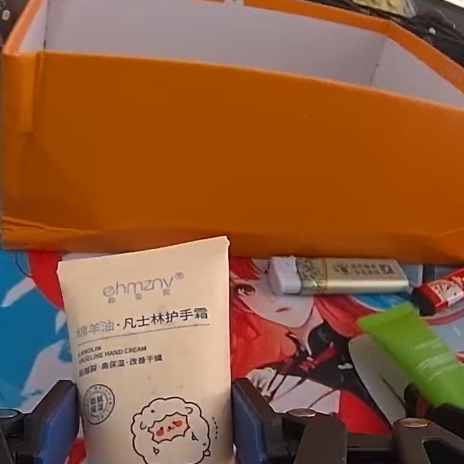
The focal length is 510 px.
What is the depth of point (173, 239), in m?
0.250
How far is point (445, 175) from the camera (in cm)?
23.5
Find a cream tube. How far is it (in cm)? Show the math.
Pixel: (146, 314)
Edge pixels: (78, 386), (229, 382)
Apparent size = √((229 - 78)² + (386 - 382)²) = 151 px
True size ≈ 4.3 cm
Depth = focal length · true size / apparent size = 510 · 4.3 / 151 = 14.5 cm
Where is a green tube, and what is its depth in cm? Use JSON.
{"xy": [427, 361], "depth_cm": 20.0}
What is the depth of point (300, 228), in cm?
25.0
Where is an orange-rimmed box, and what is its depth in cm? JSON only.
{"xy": [165, 111], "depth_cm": 20.4}
